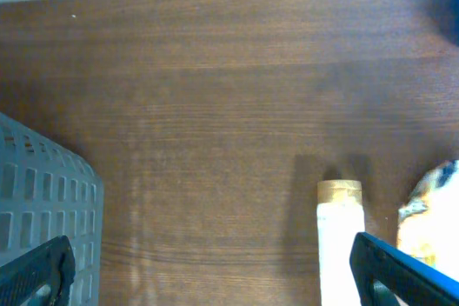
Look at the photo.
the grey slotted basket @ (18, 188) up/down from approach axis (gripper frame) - Down: 50 millimetres.
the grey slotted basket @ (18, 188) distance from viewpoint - 218 millimetres.
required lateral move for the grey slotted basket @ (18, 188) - Left.
